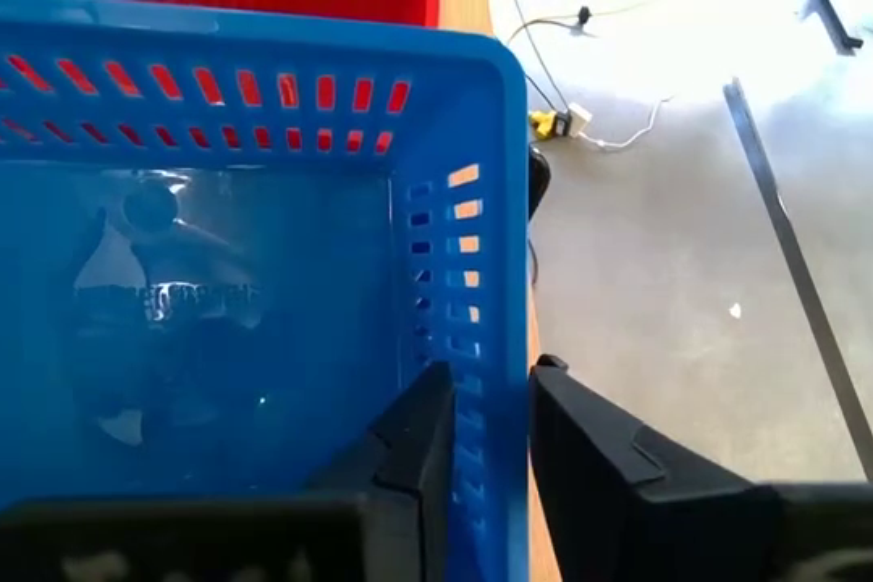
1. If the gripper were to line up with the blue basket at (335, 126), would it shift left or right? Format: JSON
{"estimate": "left"}
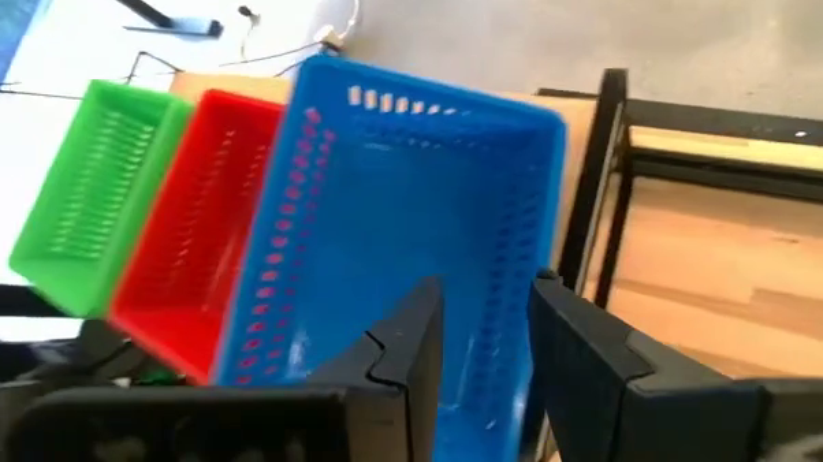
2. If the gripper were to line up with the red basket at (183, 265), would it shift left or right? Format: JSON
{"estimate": "left"}
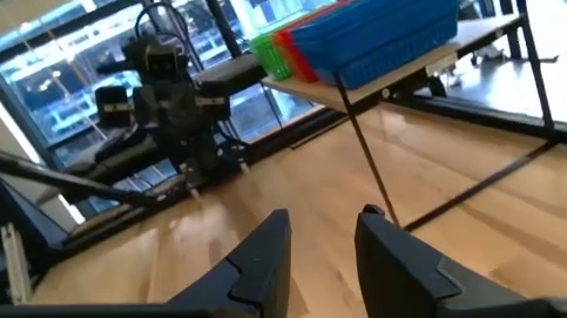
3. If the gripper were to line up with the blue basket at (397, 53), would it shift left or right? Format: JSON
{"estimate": "right"}
